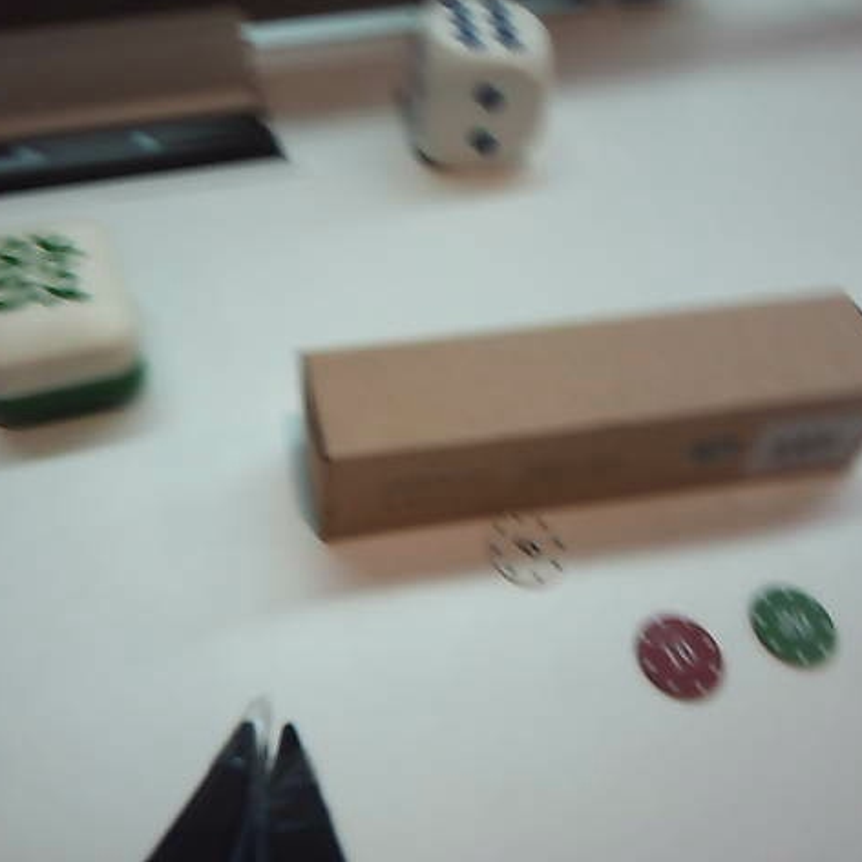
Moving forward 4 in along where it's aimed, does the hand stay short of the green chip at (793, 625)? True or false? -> true
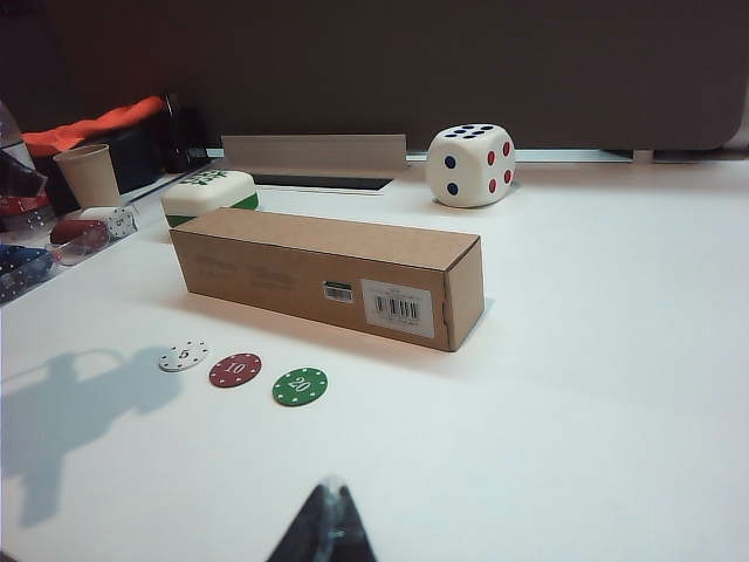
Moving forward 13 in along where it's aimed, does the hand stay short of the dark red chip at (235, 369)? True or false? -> false
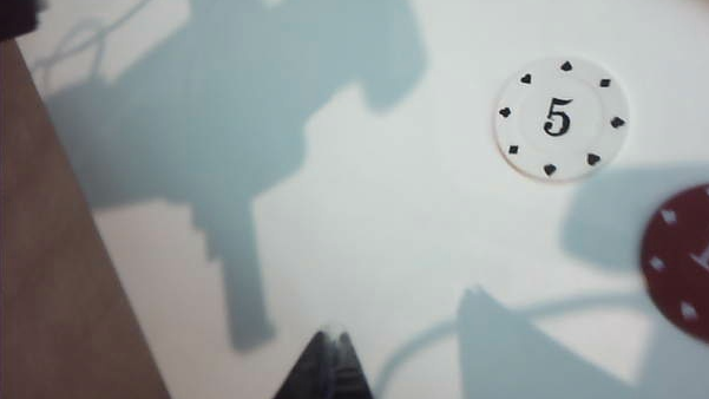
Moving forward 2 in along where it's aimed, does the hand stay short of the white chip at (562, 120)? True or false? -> true
